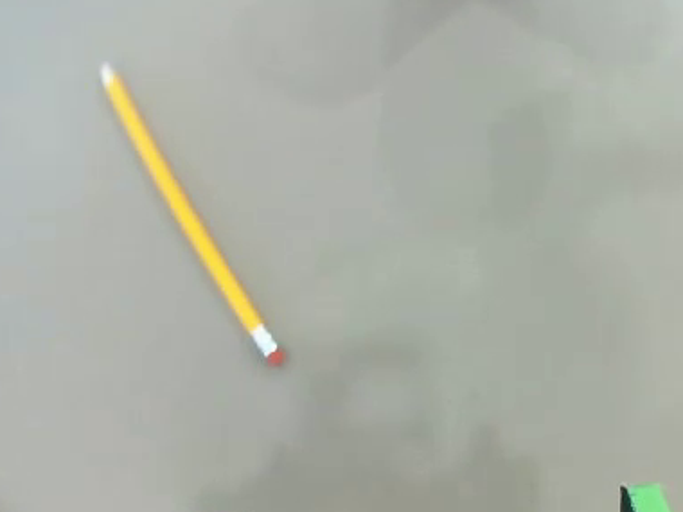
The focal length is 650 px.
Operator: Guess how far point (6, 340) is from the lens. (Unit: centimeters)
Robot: 30.8cm
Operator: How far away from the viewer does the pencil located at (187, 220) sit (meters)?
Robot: 0.314m
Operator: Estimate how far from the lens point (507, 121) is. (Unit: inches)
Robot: 12.8in
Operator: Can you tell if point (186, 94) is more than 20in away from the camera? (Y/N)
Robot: N
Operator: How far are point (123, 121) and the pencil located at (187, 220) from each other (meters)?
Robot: 0.070m
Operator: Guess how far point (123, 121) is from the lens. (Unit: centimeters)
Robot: 33.0cm
